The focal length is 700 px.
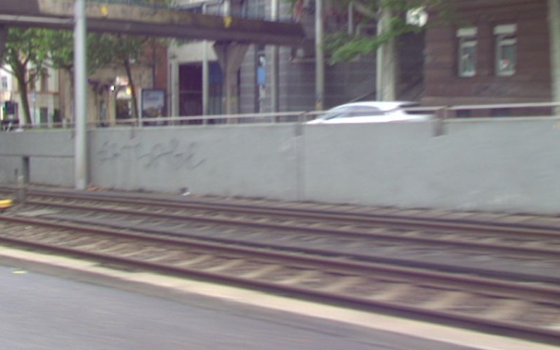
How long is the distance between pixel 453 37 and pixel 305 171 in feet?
54.6

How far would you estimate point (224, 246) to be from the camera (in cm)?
1102

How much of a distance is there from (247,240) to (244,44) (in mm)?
24086

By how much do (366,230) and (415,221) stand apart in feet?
3.10

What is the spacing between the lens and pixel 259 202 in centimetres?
1648

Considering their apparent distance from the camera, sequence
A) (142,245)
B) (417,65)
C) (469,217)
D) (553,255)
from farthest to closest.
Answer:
(417,65)
(469,217)
(142,245)
(553,255)

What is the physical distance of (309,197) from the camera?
607 inches

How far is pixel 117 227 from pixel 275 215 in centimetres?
299

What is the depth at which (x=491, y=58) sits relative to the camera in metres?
28.3

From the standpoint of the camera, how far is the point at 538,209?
12067 mm

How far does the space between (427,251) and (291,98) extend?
30.1 meters

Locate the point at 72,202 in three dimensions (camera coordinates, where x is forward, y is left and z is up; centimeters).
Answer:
(1870, 555, -71)

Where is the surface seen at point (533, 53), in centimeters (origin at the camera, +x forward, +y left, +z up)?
(2685, -958, 447)

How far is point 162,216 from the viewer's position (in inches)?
616

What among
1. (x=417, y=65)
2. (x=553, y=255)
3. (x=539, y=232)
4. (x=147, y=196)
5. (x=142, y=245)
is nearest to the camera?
(x=553, y=255)

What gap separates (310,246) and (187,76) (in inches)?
1703

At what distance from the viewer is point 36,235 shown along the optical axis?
1323cm

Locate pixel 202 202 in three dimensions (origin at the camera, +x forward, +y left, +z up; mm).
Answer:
(16614, 1836, -620)

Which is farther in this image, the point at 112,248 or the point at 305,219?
the point at 305,219

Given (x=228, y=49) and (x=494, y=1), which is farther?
(x=228, y=49)

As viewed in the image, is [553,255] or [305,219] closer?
[553,255]

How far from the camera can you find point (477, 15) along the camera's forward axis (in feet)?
93.7

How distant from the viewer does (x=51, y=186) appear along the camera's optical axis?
23624 mm
